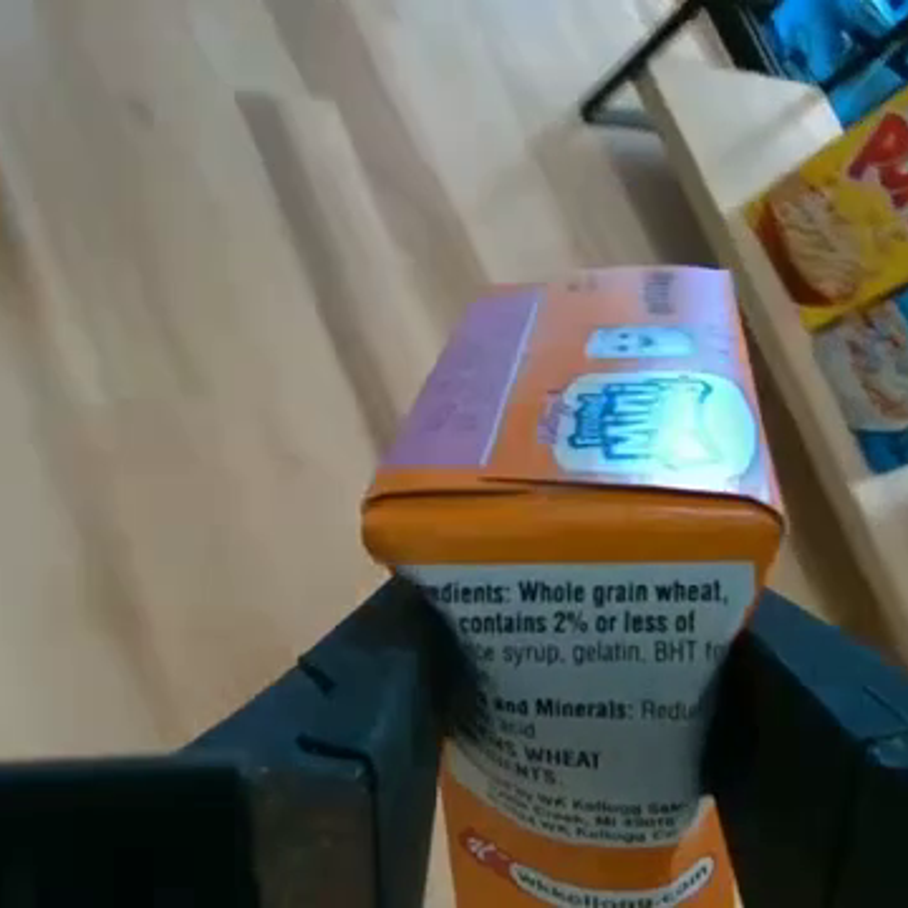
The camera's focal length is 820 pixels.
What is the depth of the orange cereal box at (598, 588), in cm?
8.2
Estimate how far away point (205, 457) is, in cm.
24.4
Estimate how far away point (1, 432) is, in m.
0.213
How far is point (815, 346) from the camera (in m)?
0.401
